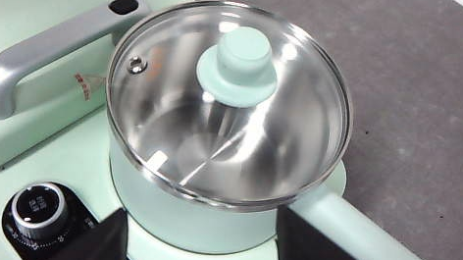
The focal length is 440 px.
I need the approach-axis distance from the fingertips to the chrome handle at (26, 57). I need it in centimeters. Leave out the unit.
18.4
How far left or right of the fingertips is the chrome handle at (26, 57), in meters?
left 0.116
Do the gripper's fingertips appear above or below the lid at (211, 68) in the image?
below
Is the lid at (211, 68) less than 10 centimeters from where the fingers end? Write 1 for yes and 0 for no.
0
